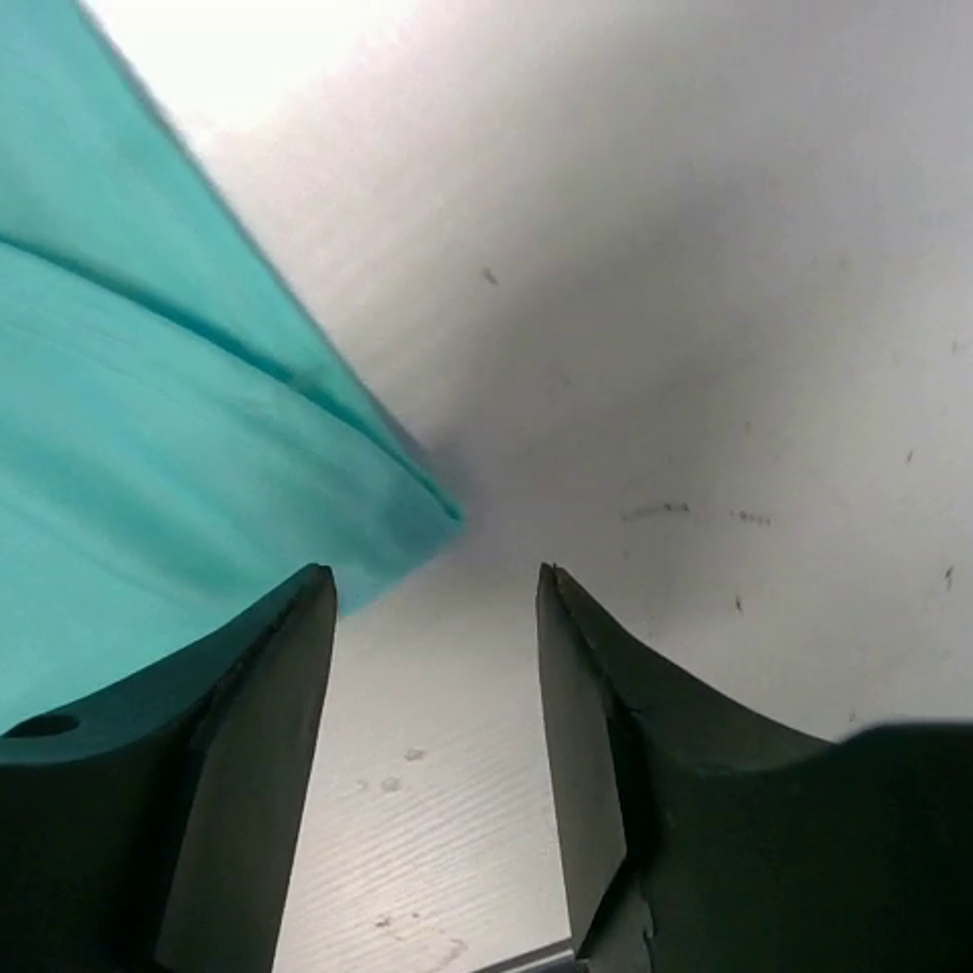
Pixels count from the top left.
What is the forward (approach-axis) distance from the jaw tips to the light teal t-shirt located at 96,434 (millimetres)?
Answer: Looks like 41 millimetres.
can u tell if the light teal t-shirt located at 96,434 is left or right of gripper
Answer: The light teal t-shirt located at 96,434? left.
